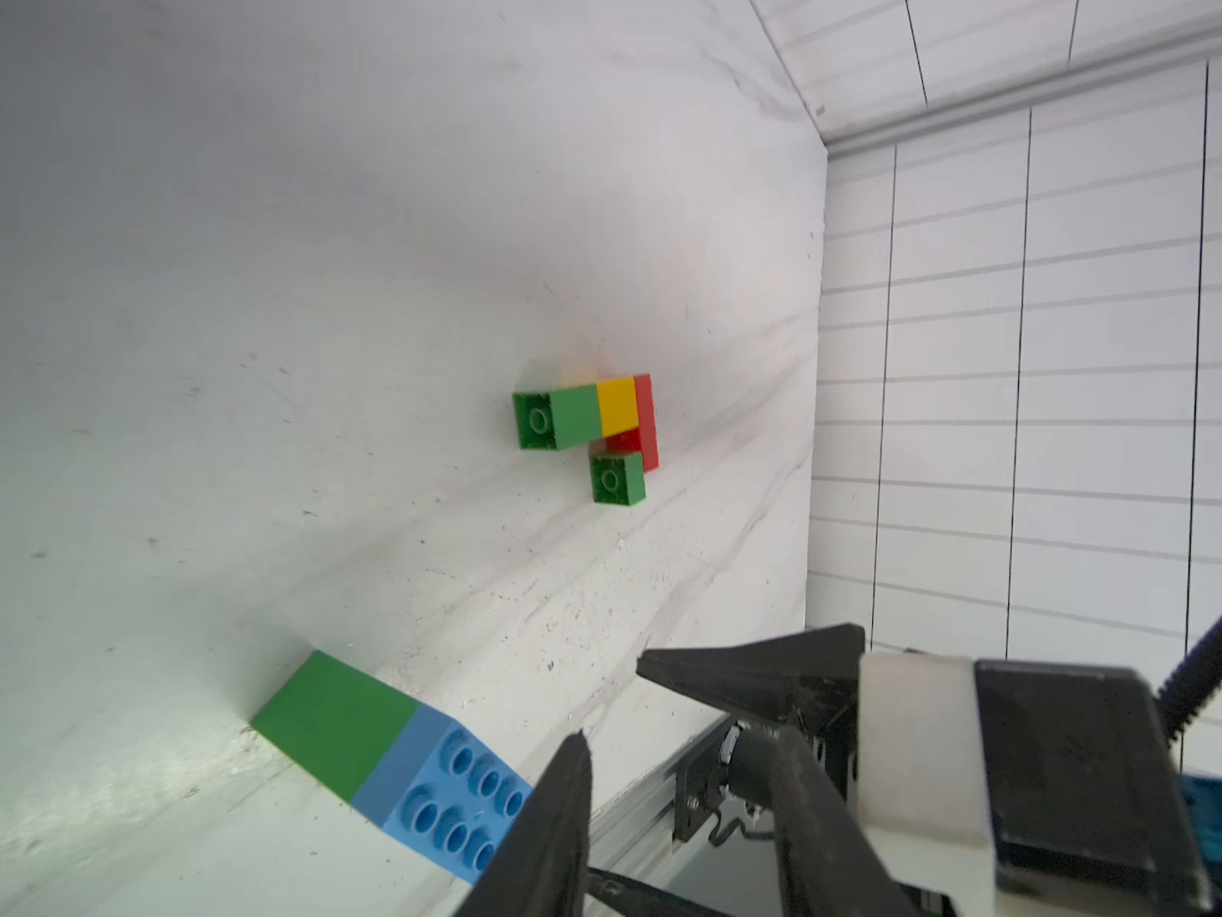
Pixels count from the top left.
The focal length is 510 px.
The green base cube at [557, 418]: how wide in millimetres?
Answer: 30
Report the depth value at the blue brick at [440, 794]. [millimetres]
Answer: 161
Give an estimate of the overall length of the green base cube at [557, 418]. [millimetres]
Answer: 49
